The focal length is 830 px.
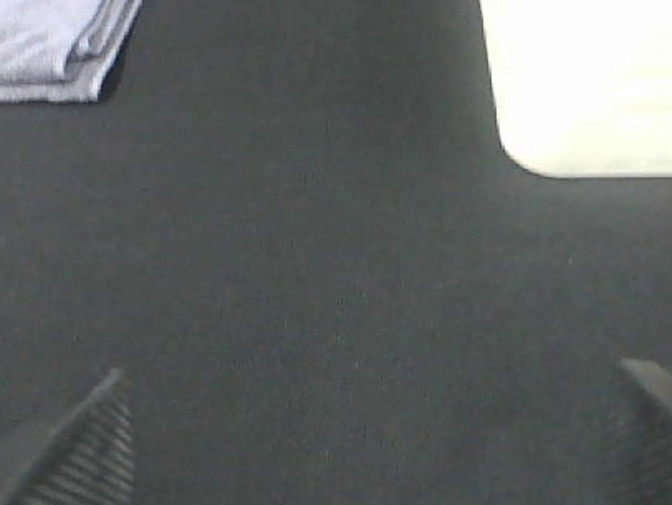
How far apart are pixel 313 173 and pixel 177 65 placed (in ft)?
0.433

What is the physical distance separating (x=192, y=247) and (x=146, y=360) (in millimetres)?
68

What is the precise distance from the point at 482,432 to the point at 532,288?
0.083 meters

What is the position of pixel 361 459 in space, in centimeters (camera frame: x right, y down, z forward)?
(1.1, 9.1, 37.1)

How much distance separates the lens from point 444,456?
1.215 ft

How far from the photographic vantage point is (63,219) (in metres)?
0.462

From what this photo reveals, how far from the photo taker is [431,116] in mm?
496

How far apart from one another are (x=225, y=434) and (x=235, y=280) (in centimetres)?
8.4

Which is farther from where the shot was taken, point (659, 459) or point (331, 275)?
point (331, 275)

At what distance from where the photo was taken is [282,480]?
0.368 meters

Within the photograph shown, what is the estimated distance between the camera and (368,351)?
403 mm

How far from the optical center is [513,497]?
0.358 meters

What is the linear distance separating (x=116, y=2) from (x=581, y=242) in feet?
1.135

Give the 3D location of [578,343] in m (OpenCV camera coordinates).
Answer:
(0.117, 0.044, 0.400)

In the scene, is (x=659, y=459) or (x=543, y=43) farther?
(x=543, y=43)

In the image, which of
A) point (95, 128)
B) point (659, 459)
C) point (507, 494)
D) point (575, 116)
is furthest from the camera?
point (95, 128)

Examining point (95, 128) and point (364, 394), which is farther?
point (95, 128)

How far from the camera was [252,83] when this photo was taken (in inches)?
20.49

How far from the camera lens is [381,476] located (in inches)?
14.45

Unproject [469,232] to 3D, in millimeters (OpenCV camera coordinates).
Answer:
(72, -11, 442)

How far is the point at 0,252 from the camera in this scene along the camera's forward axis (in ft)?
1.475

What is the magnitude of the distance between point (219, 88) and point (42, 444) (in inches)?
17.43

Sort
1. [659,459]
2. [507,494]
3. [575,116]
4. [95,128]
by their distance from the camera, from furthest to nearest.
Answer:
[95,128] > [575,116] > [507,494] > [659,459]
